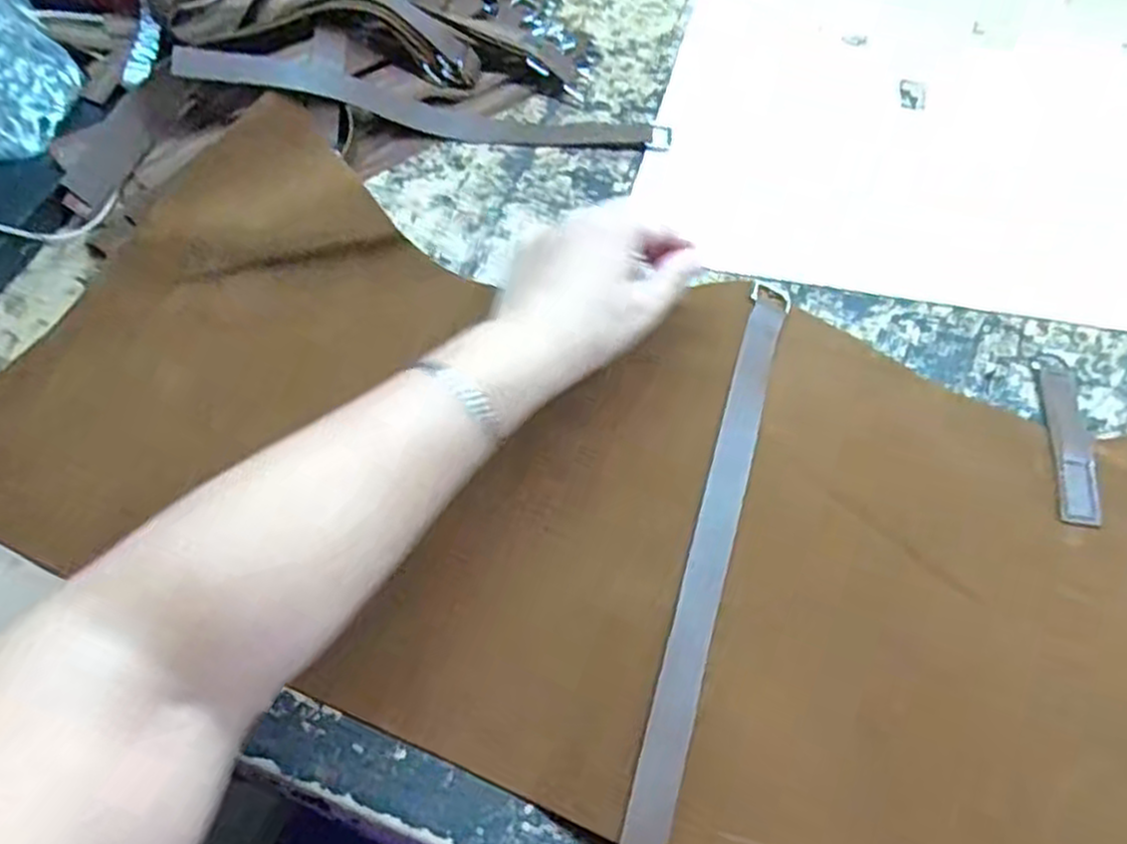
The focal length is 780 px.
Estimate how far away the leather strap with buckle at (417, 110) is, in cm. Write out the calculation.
Edge pixels: (171, 55), (659, 149)
Real size ~ 33.0 cm
Apparent size = sqrt((659 - 171)**2 + (149 - 55)**2) = 497 px
Distance from the camera = focal length * real size / apparent size = 780 * 33.0 / 497 = 51.8 cm
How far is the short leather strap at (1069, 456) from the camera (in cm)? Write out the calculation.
Edge pixels: (1058, 368), (1084, 526)
Real size ~ 8.7 cm
Apparent size = sqrt((1084 - 1058)**2 + (526 - 368)**2) = 160 px
Distance from the camera = focal length * real size / apparent size = 780 * 8.7 / 160 = 42.4 cm
